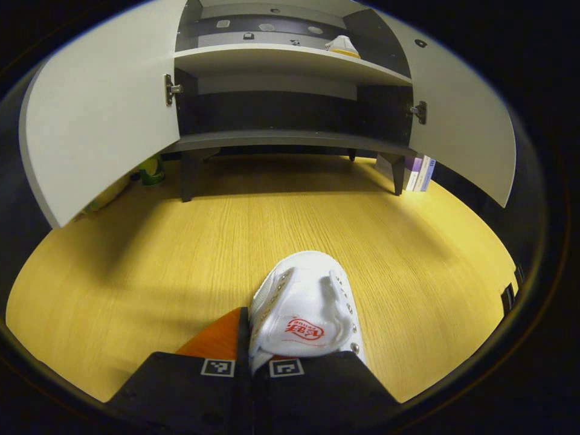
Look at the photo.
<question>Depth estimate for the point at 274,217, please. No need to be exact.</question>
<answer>30 centimetres</answer>
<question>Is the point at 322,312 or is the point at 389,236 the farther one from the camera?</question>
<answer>the point at 389,236</answer>
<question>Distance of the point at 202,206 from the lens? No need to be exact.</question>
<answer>31 centimetres</answer>
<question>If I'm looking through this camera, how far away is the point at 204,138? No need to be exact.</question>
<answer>25 centimetres</answer>
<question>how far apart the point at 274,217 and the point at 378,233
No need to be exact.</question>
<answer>17 centimetres</answer>
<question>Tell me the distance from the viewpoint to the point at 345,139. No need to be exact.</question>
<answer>28 centimetres</answer>
